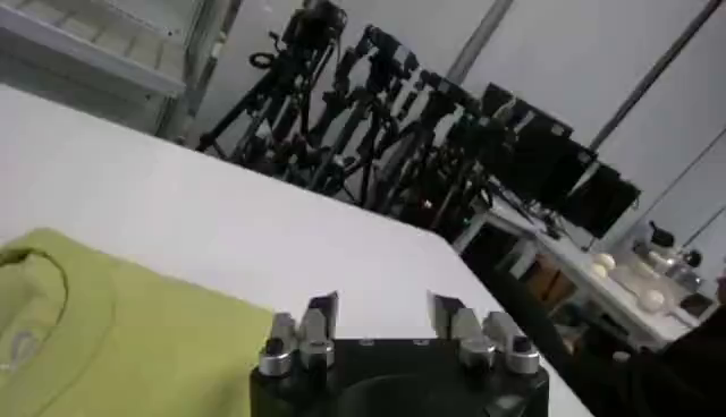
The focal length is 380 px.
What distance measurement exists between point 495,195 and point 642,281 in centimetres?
69.5

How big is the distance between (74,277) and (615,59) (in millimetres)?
2625

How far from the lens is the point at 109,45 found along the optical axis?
78.7 centimetres

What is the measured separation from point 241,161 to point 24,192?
0.761 m

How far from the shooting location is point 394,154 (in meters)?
1.525

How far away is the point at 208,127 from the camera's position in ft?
4.516

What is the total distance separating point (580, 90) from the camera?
2.130 metres

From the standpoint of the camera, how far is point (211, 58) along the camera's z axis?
73.7 cm

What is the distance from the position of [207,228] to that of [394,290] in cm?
23.1

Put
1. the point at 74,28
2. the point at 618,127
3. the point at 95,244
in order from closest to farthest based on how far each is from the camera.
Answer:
the point at 95,244 < the point at 74,28 < the point at 618,127

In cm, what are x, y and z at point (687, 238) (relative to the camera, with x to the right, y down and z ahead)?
(221.3, 17.1, 253.6)

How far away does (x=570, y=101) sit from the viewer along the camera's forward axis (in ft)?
7.056

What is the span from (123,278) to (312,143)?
960 millimetres

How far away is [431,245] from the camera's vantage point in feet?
2.234

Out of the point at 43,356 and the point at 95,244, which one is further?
the point at 95,244

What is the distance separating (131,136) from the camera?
0.418 meters

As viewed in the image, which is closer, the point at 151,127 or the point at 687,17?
the point at 151,127

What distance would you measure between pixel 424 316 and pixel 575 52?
2.091 metres

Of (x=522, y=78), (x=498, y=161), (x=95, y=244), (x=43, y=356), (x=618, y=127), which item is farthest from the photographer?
(x=618, y=127)

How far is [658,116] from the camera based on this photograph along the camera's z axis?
236.3 cm

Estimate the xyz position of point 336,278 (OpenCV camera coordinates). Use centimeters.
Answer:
(-3.1, 7.2, 41.9)

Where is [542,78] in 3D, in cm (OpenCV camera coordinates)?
(95.3, -72.0, 198.6)

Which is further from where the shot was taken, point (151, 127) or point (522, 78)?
point (522, 78)
